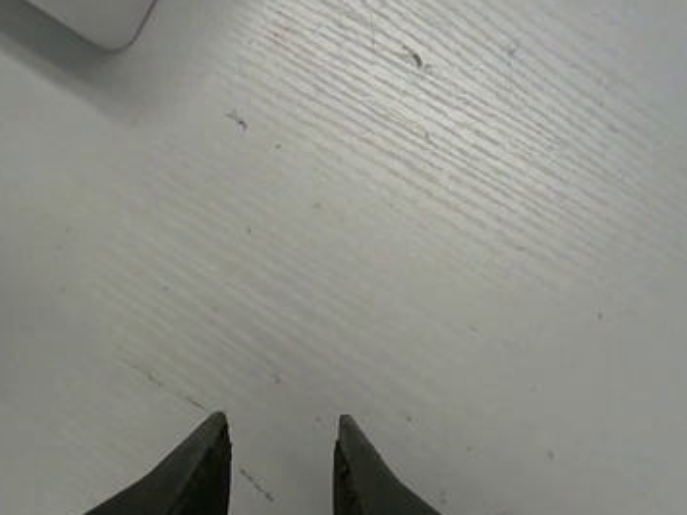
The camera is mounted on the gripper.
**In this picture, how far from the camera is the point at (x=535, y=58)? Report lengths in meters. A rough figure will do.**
0.25m

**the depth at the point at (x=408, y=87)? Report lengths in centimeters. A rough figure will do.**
26cm

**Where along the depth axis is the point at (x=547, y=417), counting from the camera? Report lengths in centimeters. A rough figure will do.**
25cm

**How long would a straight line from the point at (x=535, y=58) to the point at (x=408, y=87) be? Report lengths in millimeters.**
41mm

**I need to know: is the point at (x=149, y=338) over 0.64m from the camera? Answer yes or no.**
no

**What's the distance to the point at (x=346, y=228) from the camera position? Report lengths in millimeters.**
257mm

